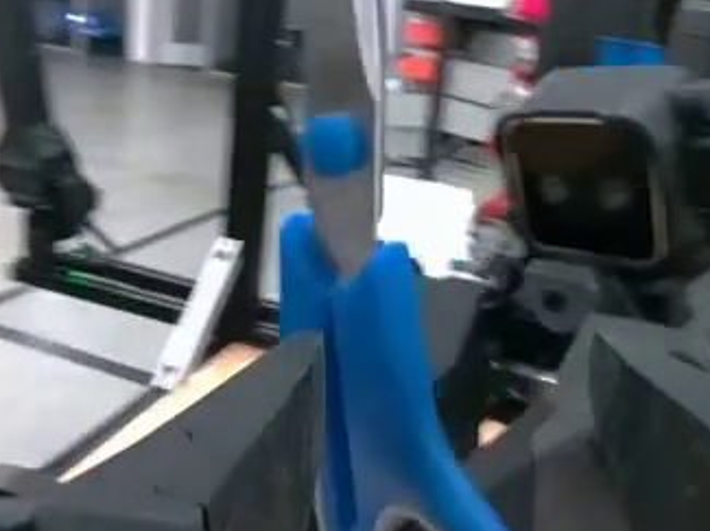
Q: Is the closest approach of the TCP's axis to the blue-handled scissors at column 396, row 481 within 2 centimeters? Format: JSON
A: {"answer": false}
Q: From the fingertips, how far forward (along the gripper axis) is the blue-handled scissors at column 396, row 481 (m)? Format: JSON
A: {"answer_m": 0.006}
